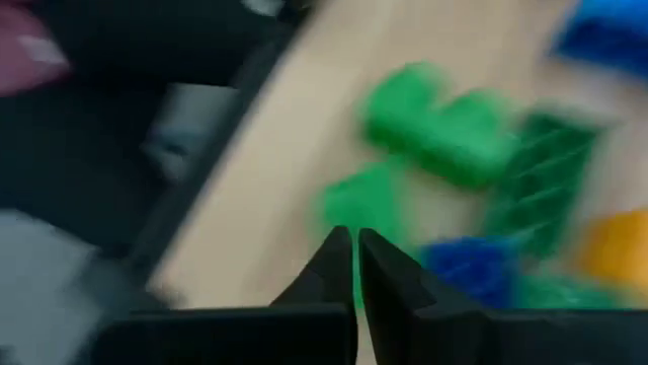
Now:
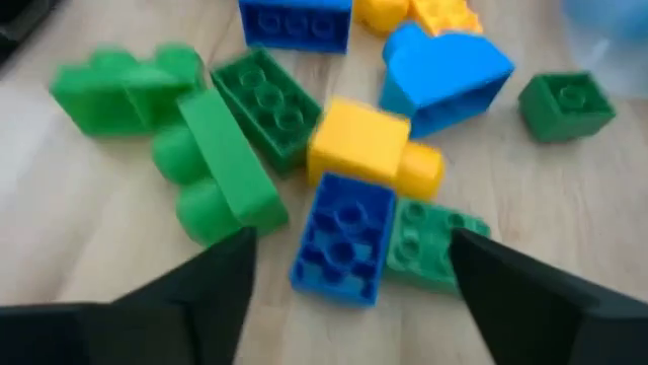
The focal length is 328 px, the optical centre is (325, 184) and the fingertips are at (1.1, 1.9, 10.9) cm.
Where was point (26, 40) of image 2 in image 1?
[313, 7]
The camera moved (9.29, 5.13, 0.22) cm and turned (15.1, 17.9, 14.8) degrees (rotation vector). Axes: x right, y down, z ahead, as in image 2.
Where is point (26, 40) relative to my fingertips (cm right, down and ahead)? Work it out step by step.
Match in image 1: (313, 7)
Lens distortion: small
Corrected for the turn = (313, 7) rotated by (-15.1, -17.9, -14.8) degrees = (178, 119)
Disparity in x = 178 - 26 = 152 px
Pixels from centre = 178 - 325 = -147 px
Depth = (focal length * move right - pixels from centre * move ahead) / disparity = (328 * 9.29 - (-147) * 0.22) / 152 = (3047.12 - (-32.34)) / 152 = 3079.46 / 152 = 20.3 cm
Right of the camera: about -18.7 cm
Down from the camera: about -9.1 cm
Offset = (right, down, depth) - fingertips = (-18.7, -9.1, 20.3) - (1.1, 1.9, 10.9) = (-19.8, -11.0, 9.4) cm
Is that point where the fingertips would close? no
